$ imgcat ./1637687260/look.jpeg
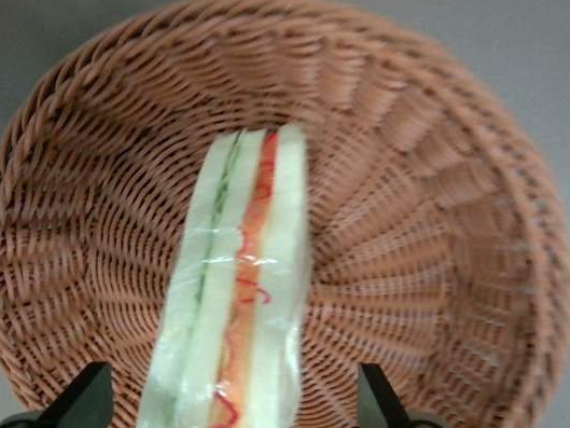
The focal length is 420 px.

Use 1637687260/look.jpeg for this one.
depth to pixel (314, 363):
250 mm
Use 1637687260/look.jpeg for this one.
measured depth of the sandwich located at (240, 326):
153 mm
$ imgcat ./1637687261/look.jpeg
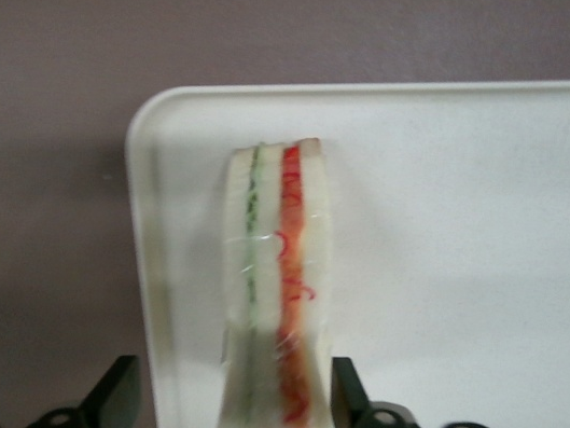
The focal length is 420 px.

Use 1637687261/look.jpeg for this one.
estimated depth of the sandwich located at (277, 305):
163 mm
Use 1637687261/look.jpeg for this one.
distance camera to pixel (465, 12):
216 mm
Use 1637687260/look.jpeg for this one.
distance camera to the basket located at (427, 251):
226 mm
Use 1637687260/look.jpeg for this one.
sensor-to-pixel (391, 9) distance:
216 mm
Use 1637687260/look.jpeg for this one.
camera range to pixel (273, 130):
204 mm
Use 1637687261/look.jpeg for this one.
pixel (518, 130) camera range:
229 mm
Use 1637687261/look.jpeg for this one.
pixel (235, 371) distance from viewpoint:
164 mm
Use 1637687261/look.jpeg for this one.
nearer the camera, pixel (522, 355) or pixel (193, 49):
Pixel (193, 49)
